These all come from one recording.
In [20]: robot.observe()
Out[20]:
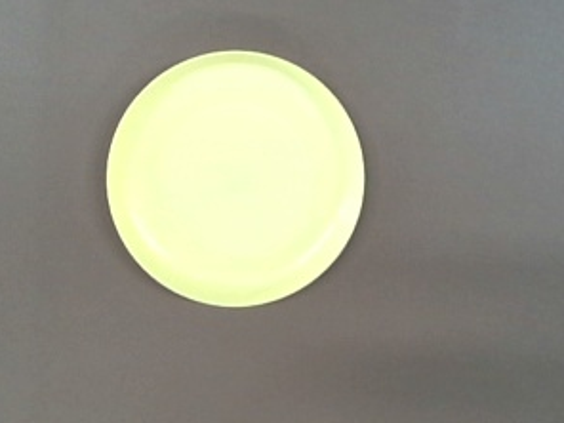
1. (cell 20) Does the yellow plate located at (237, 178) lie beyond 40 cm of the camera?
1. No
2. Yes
2.
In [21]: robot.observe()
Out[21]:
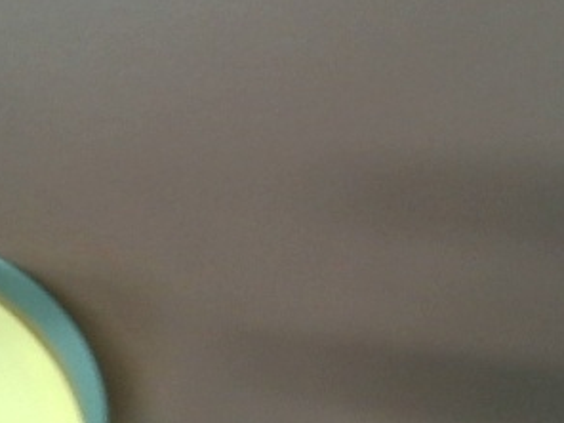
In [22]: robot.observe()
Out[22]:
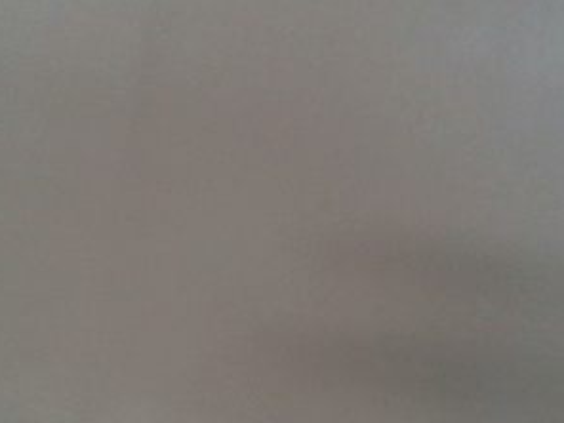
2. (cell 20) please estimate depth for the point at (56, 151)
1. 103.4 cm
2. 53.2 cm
2.
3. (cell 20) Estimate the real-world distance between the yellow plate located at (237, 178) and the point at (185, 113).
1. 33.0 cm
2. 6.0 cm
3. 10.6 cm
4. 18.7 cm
2.
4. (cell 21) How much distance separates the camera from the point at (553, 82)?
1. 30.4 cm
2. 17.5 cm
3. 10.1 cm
1.
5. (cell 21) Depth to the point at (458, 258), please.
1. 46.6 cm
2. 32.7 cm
2.
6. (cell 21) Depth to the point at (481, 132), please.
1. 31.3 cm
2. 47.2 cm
1.
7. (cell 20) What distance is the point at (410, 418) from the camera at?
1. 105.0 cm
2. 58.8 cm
2.
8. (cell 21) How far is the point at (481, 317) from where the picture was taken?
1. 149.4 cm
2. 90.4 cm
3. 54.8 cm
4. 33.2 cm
4.
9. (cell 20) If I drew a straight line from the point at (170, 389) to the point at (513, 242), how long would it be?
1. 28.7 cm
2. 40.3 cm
1.
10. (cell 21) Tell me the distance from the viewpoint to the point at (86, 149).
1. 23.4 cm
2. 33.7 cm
2.
